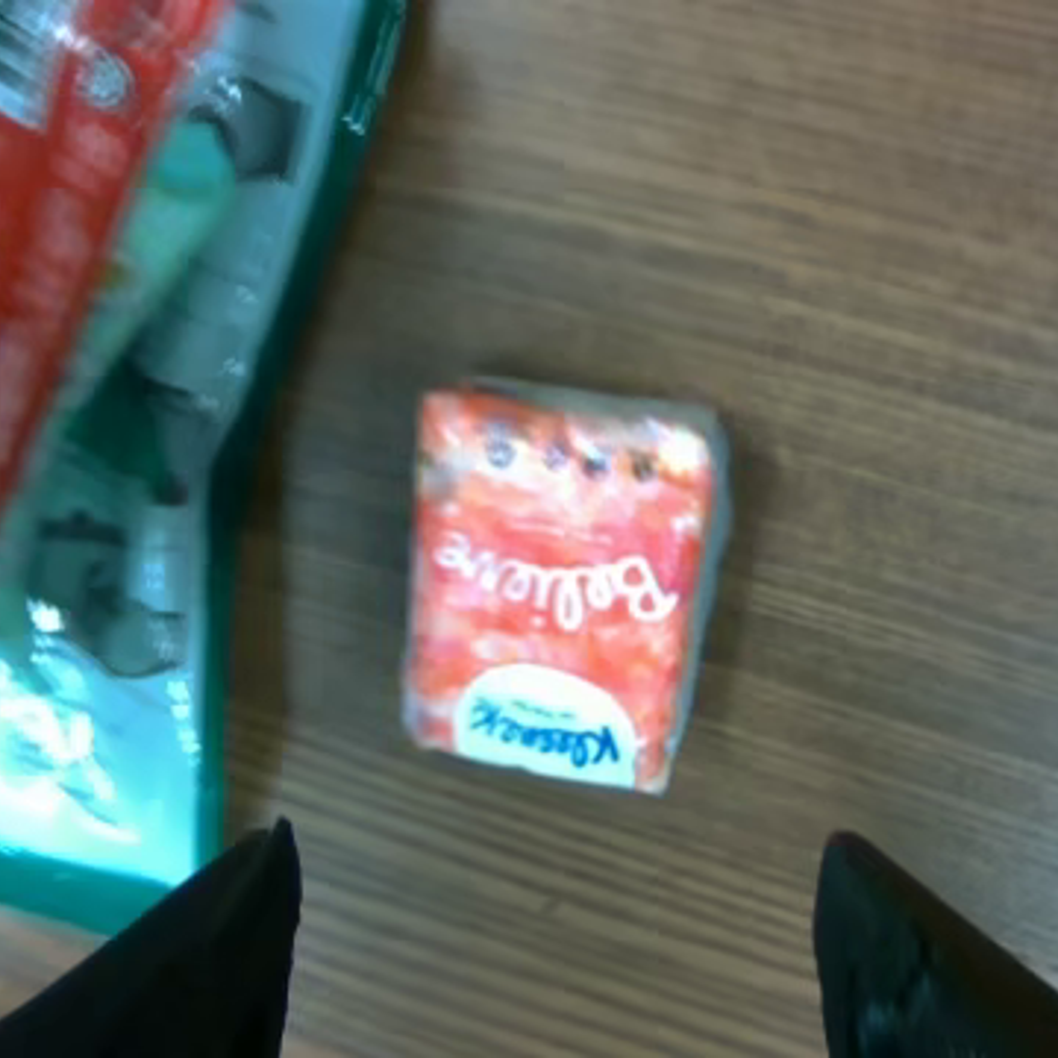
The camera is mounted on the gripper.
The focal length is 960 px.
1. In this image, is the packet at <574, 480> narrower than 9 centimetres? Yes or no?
yes
